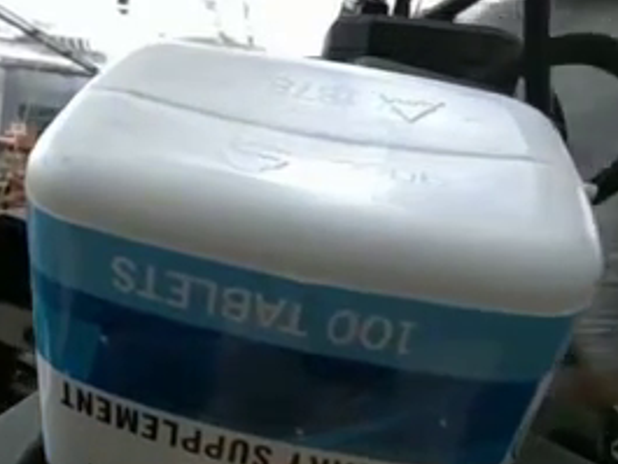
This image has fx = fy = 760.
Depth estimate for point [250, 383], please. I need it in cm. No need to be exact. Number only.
7
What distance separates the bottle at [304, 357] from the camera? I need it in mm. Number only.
66
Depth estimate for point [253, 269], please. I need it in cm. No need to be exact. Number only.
6
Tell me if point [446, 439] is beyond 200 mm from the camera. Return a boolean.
false
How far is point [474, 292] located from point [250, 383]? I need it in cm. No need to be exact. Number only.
2
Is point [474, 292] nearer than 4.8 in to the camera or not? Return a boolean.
true
